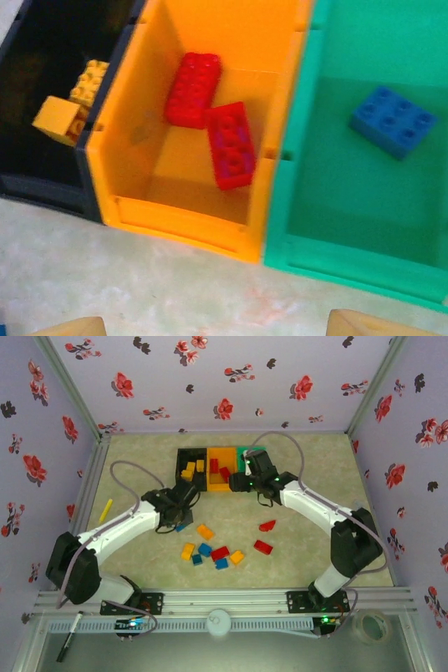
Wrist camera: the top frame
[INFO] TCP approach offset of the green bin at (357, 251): 3.5 inches
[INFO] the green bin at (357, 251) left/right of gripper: Right
